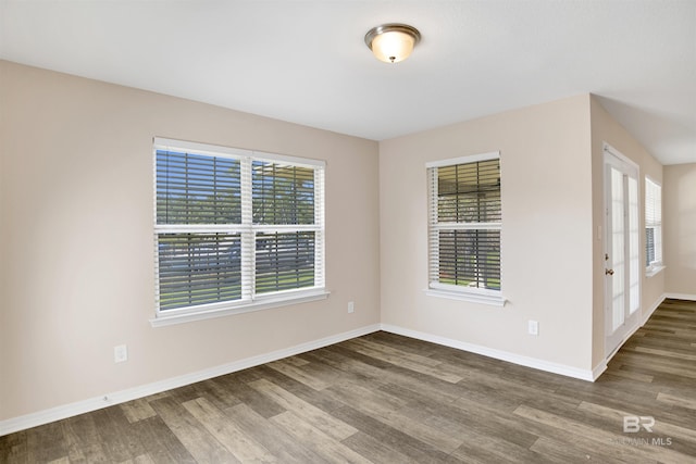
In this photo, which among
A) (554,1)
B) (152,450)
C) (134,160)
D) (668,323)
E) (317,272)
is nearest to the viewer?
(554,1)

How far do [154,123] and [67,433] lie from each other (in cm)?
236

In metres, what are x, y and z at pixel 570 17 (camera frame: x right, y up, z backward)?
(1.22, 1.18, -2.07)

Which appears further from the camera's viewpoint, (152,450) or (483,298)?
(483,298)

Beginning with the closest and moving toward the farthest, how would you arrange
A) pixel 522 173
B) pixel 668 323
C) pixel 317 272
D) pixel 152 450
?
pixel 152 450, pixel 522 173, pixel 317 272, pixel 668 323

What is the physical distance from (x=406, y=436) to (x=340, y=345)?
201cm

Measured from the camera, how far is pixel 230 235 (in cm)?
361

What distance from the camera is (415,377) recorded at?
11.2 feet

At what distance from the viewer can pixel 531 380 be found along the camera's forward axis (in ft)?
10.8

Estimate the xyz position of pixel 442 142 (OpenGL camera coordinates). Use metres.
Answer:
(1.08, 1.03, -4.34)

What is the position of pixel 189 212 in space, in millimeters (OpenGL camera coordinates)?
(-1407, 174, -3342)

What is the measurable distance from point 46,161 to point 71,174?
0.54 feet

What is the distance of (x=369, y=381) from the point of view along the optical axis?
3.34 metres

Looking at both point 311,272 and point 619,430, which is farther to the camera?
point 311,272

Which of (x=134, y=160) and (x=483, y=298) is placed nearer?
(x=134, y=160)

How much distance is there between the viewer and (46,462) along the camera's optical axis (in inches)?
86.9

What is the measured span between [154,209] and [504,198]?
10.8 feet

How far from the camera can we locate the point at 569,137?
11.0 ft

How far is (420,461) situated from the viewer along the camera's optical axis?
2182 mm

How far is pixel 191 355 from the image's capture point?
10.9ft

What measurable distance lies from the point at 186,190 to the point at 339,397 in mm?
2206

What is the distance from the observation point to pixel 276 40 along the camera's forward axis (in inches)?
91.6

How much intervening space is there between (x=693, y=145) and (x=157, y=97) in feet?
22.3
